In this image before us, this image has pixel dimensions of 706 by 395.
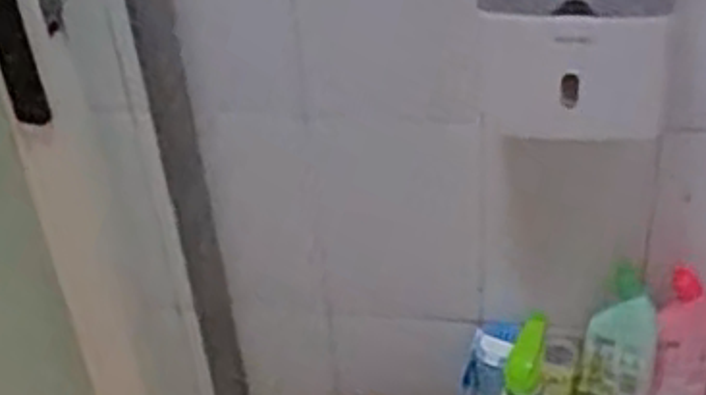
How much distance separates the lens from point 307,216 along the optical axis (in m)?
1.290

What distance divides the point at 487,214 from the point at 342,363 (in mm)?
299

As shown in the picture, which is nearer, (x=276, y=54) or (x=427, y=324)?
(x=276, y=54)

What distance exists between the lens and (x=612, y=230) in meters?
1.171

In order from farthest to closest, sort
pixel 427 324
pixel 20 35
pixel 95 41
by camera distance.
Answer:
pixel 427 324
pixel 95 41
pixel 20 35

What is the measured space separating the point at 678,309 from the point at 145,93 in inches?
25.45

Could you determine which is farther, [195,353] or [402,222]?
[195,353]

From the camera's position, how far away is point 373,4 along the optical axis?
111.7cm

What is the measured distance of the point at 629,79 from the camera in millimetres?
1018

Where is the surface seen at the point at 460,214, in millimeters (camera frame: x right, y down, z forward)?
(122, 20, 1239)

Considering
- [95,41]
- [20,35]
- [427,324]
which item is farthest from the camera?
[427,324]

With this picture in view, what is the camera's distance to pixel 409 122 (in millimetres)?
1182

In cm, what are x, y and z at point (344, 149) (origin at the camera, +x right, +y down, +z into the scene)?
(-0.8, -5.3, 123.0)

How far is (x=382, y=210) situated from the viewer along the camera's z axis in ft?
4.159

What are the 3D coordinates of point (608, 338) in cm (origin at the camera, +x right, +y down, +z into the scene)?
(30.2, 16.6, 126.9)

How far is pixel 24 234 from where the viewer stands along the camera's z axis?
3.829 ft

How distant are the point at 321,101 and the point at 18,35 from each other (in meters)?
0.315

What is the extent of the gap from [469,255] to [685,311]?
26.4cm

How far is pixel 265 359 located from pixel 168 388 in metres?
0.159

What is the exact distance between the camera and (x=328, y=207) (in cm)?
128.5

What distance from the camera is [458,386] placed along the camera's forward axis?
4.495 ft

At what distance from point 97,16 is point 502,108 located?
41.8 centimetres

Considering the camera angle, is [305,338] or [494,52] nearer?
[494,52]
